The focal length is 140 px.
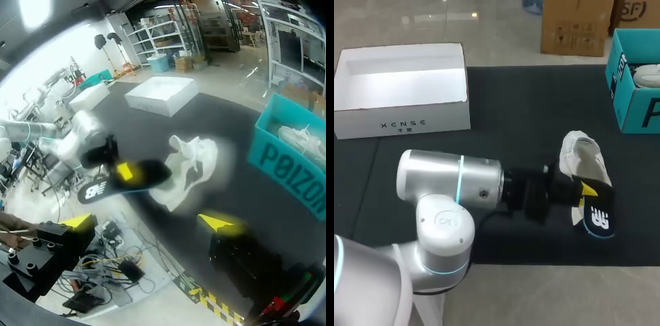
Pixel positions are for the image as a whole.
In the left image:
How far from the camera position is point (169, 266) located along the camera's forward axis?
89.2cm

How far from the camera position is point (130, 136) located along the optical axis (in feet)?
2.350

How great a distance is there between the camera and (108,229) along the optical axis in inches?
41.91

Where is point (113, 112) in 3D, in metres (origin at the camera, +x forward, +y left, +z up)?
(0.965, 0.361, 0.375)

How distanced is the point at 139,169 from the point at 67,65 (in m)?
1.759

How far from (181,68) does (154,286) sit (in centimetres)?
390.6

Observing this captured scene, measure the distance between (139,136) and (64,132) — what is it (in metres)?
3.104

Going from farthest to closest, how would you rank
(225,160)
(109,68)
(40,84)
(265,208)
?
(109,68) → (40,84) → (225,160) → (265,208)

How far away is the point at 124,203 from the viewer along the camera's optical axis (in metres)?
1.344

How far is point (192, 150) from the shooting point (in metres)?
0.408

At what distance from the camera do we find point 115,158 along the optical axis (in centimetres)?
35.7

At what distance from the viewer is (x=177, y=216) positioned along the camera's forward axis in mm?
413

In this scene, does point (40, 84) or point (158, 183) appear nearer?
point (158, 183)

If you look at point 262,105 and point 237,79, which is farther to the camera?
point 237,79

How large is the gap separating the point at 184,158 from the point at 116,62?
510.7 centimetres

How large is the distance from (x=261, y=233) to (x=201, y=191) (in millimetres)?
241

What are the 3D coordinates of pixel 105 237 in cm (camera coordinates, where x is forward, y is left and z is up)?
(102.1, 47.5, -63.9)

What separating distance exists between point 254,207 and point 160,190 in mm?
293

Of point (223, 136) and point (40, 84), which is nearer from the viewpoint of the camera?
point (223, 136)

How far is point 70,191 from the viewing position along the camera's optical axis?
5.463 ft

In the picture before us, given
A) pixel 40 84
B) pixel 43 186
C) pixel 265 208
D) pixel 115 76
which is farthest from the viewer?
pixel 115 76

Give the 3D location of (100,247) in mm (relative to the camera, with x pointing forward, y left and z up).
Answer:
(968, 508, -715)

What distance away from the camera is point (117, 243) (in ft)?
3.252
